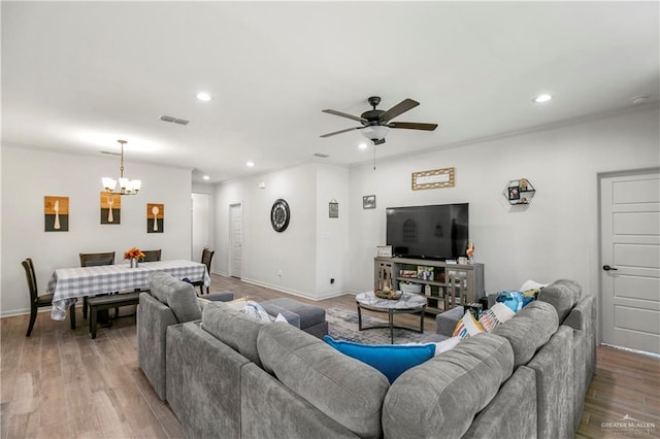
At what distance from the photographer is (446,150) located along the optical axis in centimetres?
500

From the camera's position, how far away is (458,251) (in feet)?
15.0

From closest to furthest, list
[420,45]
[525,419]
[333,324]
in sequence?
1. [525,419]
2. [420,45]
3. [333,324]

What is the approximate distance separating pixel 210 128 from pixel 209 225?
5460 mm

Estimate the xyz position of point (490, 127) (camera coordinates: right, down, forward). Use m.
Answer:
(2.03, -1.17, 4.05)

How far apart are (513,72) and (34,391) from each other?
15.4 feet

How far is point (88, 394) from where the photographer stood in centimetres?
256

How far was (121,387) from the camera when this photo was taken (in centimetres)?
265

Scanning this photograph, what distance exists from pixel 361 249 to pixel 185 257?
3.64m

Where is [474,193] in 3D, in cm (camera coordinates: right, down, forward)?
(213, -39, 470)

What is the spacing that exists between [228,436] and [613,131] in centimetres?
464

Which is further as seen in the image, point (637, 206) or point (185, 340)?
point (637, 206)

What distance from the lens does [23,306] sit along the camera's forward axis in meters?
4.92

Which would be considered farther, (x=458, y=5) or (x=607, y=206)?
(x=607, y=206)

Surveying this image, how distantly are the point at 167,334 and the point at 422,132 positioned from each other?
3640mm

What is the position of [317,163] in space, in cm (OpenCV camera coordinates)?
(-24, -104, 594)

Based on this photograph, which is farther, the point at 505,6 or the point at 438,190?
the point at 438,190

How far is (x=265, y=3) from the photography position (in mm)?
1819

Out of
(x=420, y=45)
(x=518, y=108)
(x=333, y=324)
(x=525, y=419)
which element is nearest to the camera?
(x=525, y=419)

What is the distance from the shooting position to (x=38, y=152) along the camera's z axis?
16.6ft

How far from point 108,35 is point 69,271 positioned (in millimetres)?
3594

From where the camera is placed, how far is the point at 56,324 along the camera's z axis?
436 centimetres

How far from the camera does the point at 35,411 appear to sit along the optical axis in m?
2.33
